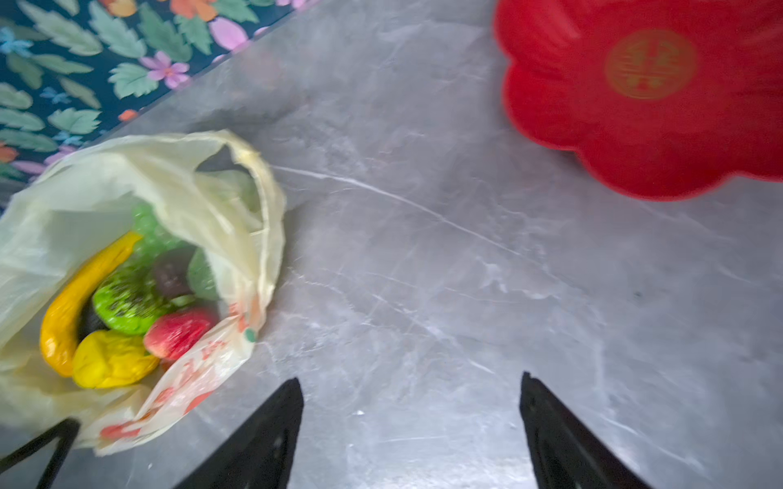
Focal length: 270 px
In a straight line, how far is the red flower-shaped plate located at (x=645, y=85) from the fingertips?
0.296 m
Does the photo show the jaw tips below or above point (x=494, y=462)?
above
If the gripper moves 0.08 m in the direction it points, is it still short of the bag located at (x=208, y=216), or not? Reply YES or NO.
YES
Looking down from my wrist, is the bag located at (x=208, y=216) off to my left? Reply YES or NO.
YES
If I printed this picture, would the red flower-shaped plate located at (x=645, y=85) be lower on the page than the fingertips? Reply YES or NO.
NO
